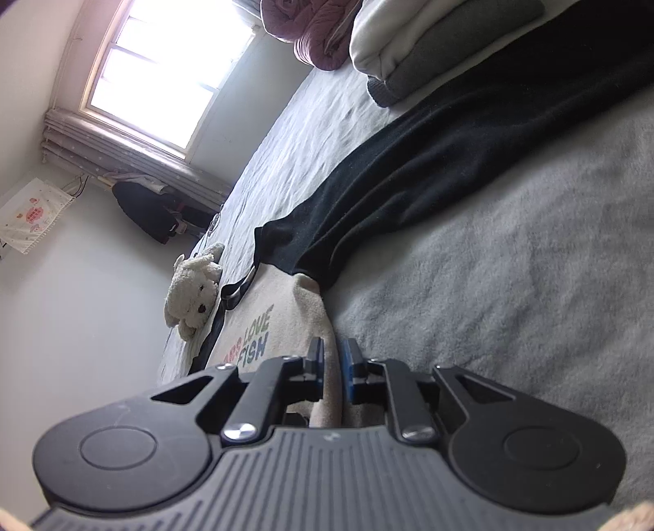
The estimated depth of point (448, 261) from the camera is 14 centimetres.
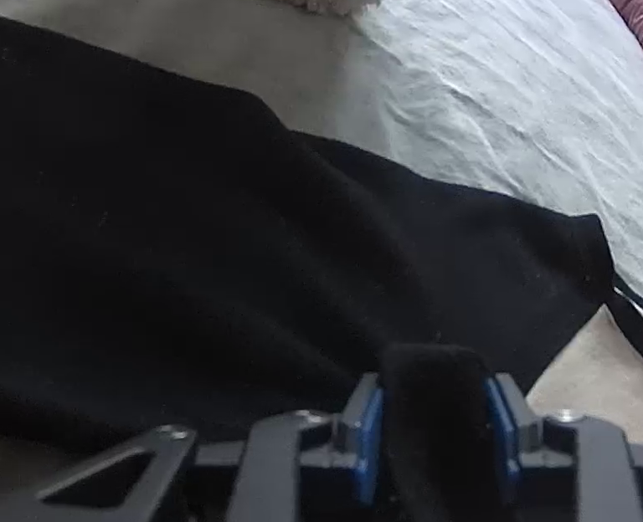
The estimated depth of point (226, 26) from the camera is 24 centimetres.
